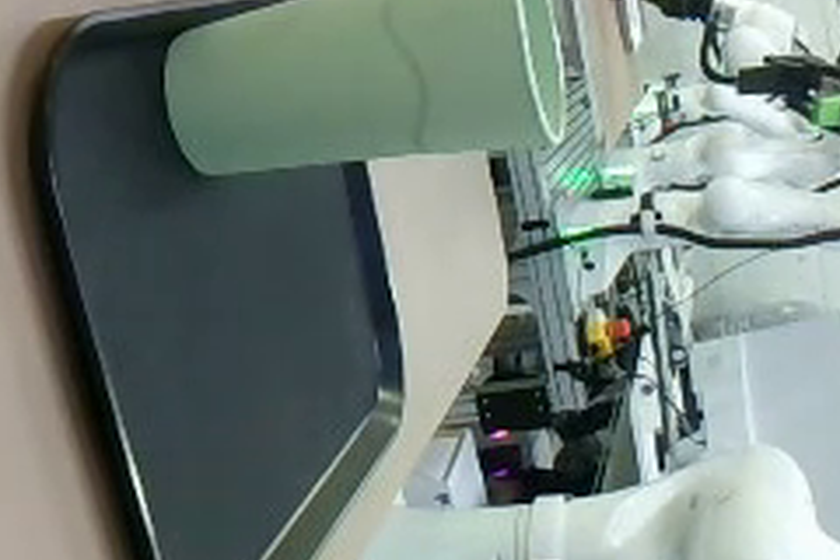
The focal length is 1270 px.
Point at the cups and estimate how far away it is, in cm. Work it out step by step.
Position in the image: (365, 71)
Opposite edges: (166, 102), (557, 42)
Apparent size = sqrt((557 - 166)**2 + (102 - 42)**2) = 396 px
Physical size ~ 16.8 cm
Depth = focal length * physical size / apparent size = 1270 * 16.8 / 396 = 53.9 cm
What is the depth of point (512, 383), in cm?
266.8
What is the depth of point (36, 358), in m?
0.416
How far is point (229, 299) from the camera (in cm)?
57.0
